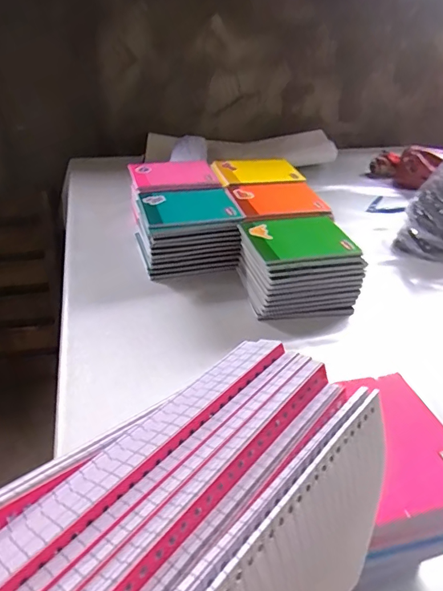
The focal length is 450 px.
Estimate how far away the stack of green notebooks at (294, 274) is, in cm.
90.9
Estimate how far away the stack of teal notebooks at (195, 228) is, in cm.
100.6
